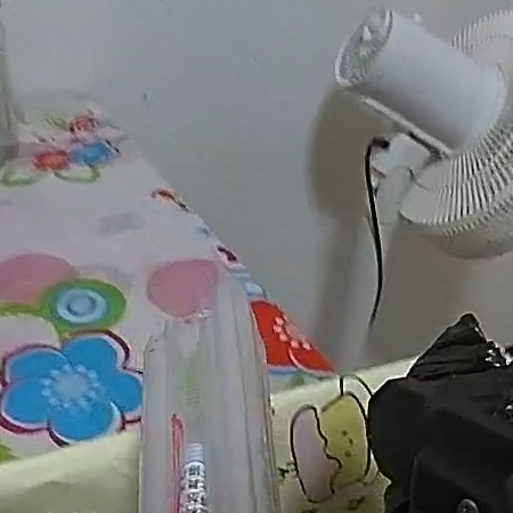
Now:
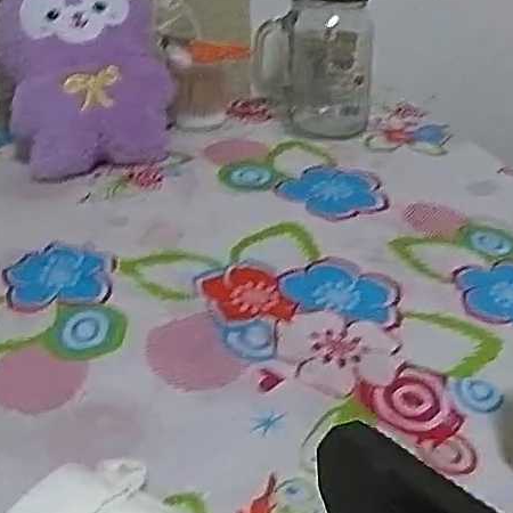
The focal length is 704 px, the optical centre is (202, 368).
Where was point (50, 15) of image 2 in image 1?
out of view
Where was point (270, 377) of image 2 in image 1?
out of view
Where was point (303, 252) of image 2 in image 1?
out of view
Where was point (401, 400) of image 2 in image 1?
out of view
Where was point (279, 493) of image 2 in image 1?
out of view
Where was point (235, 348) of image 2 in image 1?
out of view
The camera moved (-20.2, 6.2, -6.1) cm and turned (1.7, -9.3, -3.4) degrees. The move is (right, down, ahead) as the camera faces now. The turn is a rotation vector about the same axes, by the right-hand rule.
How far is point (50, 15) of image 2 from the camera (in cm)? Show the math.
Match in image 1: out of view, so can't triangulate
Depth by eye ≈ 51.5 cm
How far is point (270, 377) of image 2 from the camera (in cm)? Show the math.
Match in image 1: out of view, so can't triangulate
Depth by eye ≈ 35.2 cm
